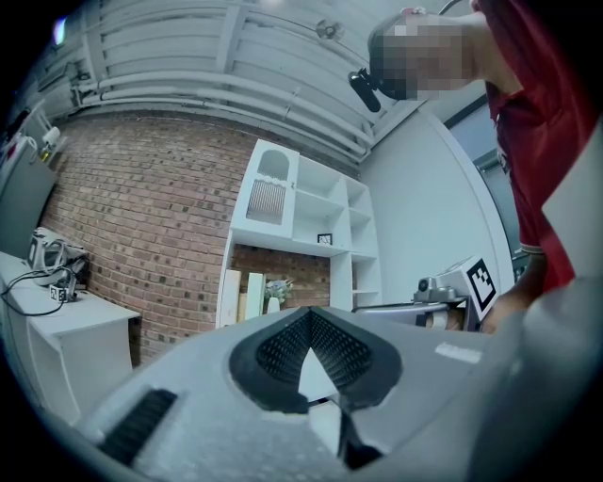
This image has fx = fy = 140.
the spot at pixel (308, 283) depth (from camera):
1041 millimetres
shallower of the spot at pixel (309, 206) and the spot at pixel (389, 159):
the spot at pixel (309, 206)
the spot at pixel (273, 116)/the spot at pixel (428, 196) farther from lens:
the spot at pixel (273, 116)
